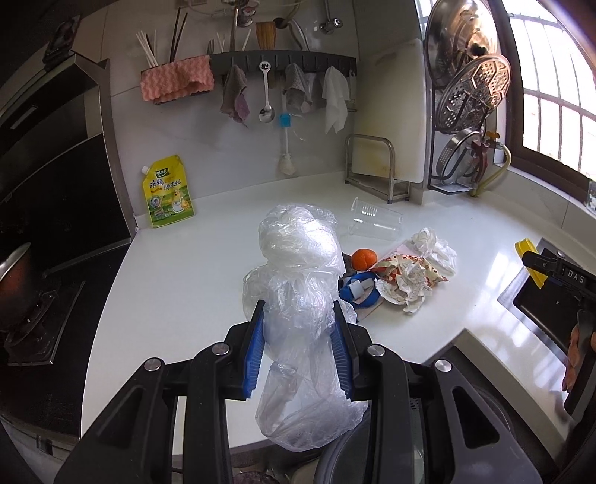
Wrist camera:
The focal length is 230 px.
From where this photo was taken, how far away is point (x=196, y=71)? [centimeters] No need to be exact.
Around 34cm.
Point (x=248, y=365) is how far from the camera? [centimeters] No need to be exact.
Around 7cm.
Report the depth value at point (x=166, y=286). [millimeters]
Around 328mm.
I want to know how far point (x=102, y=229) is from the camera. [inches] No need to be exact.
Around 17in.
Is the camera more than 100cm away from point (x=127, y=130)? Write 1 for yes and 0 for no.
0
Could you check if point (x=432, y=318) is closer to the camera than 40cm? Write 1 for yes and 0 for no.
1
